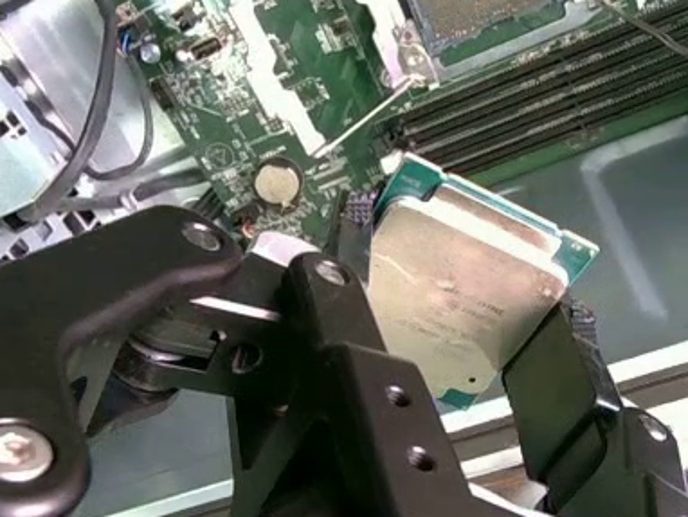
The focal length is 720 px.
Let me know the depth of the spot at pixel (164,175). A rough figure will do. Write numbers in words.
Fourteen inches
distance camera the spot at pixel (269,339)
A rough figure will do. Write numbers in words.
Four inches
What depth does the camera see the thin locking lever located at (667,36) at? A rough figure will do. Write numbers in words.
Eleven inches
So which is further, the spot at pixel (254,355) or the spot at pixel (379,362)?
The spot at pixel (254,355)
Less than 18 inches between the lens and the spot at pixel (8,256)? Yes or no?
Yes
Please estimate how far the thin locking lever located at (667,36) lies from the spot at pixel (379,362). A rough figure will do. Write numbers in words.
Ten inches
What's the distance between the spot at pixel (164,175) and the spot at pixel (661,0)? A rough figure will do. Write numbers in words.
Nine inches
